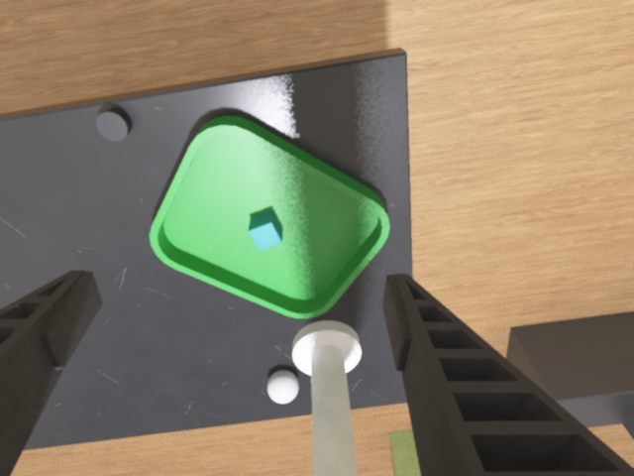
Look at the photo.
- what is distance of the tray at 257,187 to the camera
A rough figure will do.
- 0.43 metres.
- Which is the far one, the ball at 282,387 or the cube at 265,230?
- The ball.
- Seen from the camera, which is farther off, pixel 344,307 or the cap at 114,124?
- Pixel 344,307.
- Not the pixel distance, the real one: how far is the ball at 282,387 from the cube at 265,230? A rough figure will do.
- 0.24 metres.
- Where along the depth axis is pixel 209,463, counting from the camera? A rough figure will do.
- 1.87 metres.
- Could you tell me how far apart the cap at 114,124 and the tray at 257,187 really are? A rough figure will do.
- 0.14 metres.
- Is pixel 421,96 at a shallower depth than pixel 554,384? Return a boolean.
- True
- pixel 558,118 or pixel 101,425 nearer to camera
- Pixel 101,425.
